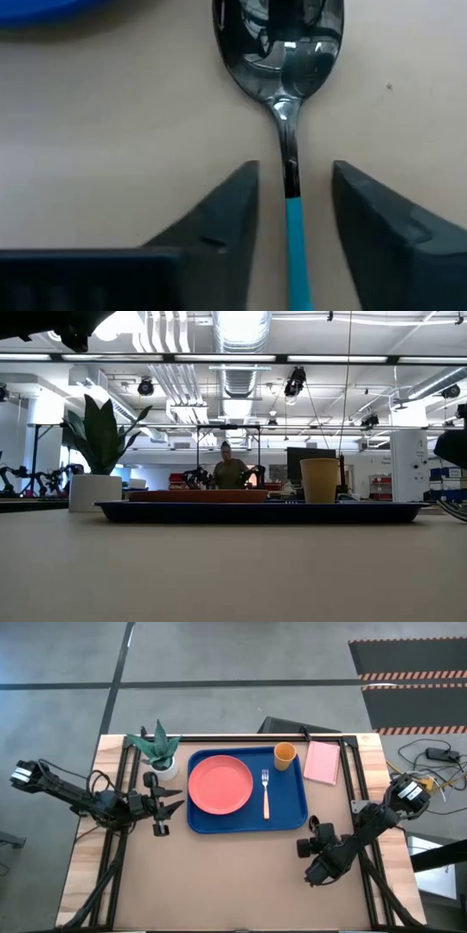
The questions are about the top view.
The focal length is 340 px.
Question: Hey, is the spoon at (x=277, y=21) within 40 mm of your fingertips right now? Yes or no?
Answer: No.

